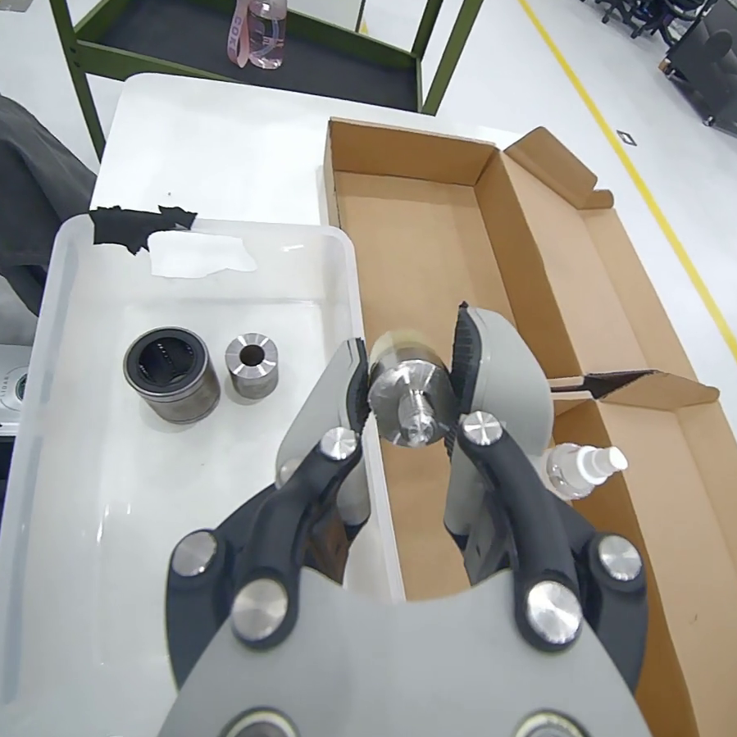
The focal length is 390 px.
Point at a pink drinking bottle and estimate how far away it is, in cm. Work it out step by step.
Location: (261, 6)
Endpoints: (235, 2), (287, 8)
Span in pixels = sqrt((287 - 235)^2 + (8 - 2)^2) = 52 px
Real span ≈ 9.5 cm
Distance = focal length * real span / span in pixels = 390 * 9.5 / 52 = 71.2 cm
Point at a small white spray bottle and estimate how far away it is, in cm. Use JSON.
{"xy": [580, 466], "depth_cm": 26.6}
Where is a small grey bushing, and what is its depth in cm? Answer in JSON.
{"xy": [253, 366], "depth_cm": 31.1}
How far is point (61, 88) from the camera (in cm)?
103.8
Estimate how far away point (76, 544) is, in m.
0.254
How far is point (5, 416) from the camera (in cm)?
43.9
